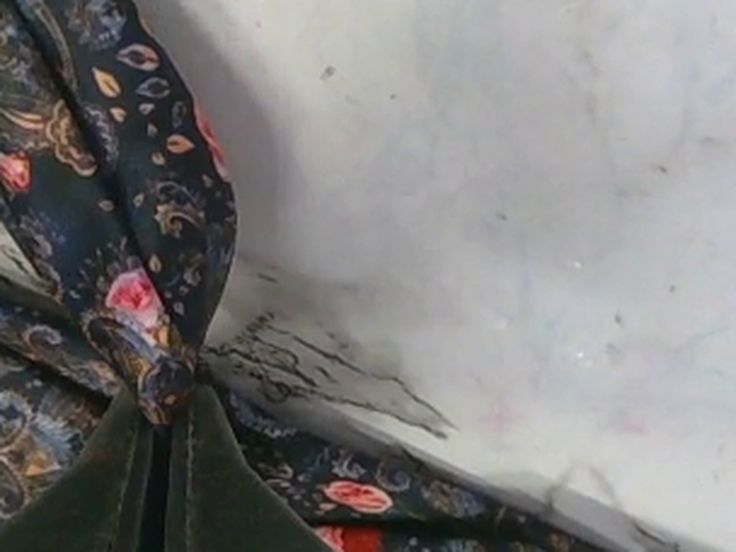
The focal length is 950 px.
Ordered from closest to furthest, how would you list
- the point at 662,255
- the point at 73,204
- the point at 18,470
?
the point at 73,204, the point at 662,255, the point at 18,470

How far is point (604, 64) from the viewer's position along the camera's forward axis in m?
0.12

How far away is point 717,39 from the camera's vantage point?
0.387 feet

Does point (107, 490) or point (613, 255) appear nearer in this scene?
point (107, 490)

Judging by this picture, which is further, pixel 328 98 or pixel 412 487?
pixel 412 487

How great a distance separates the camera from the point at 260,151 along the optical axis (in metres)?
0.13

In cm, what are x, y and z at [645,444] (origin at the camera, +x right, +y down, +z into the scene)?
(4.4, 2.7, 16.4)

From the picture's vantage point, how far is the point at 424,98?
0.13 metres

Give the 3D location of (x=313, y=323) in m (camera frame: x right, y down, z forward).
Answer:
(-0.009, 0.008, 0.153)

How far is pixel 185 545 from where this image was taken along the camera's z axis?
0.272ft

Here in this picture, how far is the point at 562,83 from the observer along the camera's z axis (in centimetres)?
12.3

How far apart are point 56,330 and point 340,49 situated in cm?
6.9

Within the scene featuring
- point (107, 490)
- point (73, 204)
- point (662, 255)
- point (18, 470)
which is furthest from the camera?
point (18, 470)

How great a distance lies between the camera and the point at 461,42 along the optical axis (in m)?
0.12

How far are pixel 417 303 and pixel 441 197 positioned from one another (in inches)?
0.79

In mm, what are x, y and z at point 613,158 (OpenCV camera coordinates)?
(31, -15, 130)

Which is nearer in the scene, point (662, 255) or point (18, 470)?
point (662, 255)

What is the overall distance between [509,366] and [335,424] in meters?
0.03

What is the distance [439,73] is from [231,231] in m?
0.03

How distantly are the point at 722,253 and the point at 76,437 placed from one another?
104 millimetres

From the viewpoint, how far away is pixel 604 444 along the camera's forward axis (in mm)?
164

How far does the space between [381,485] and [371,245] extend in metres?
0.05

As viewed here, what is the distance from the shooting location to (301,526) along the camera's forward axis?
89 mm
